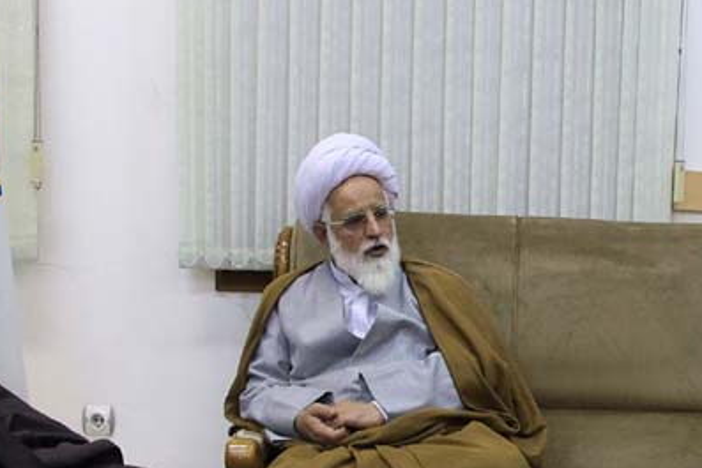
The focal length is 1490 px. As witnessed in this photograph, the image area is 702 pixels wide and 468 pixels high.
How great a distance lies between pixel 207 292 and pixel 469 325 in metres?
1.07

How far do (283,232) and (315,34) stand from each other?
2.14 feet

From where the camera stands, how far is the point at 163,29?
4616mm

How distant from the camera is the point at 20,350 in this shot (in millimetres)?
4339

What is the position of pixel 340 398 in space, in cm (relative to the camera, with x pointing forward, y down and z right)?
(385, 42, -3)

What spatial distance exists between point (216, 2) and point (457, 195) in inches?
35.8

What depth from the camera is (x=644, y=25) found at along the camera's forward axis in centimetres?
446

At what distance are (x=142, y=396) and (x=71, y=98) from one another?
0.93m

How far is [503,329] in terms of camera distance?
4.11 m

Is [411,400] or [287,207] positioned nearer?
[411,400]

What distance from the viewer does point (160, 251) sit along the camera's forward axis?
4.66 m

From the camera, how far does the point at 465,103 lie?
451 cm

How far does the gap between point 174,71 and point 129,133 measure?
23 cm

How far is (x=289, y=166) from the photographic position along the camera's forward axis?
4519 millimetres

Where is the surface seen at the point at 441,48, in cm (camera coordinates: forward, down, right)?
(451, -56, 27)

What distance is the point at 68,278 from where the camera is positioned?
4.66 meters

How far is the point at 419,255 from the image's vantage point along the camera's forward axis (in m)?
4.16

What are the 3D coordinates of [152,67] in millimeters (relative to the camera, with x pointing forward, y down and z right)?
(4620, -499, -592)

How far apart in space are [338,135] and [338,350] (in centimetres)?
61

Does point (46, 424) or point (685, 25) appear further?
point (685, 25)
